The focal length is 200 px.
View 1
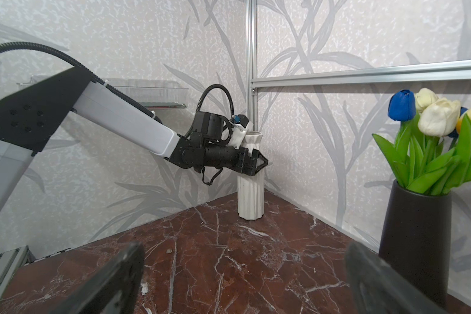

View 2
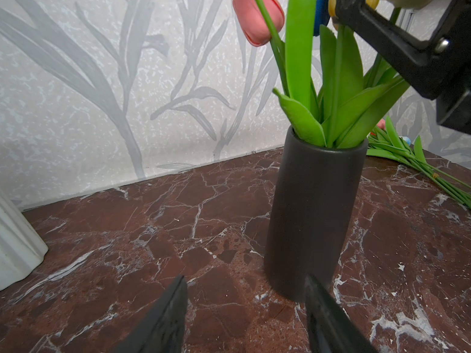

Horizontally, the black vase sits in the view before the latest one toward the right.
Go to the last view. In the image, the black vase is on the right.
